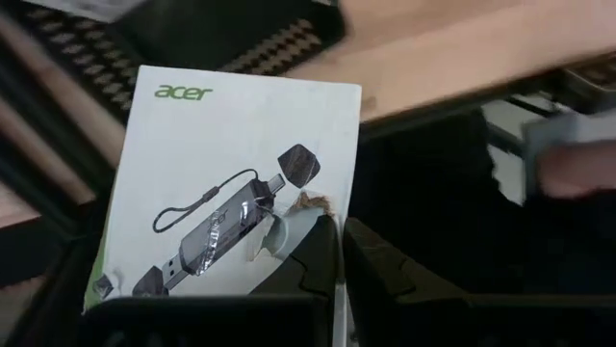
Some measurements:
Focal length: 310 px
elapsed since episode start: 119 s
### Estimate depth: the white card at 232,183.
4.2 inches

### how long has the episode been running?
The episode has been running for 119 s.

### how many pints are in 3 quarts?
There are 6 pints in 3 quarts.

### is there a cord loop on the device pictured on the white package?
Yes, the pictured device has a thin dark cord loop attached to it.

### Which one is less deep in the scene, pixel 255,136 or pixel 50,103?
pixel 255,136

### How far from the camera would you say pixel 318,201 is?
4.2 inches

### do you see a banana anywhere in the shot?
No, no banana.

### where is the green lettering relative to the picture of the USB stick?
The green lettering is above the picture of the USB stick, near the package's top left corner.

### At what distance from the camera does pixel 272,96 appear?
4.5 inches

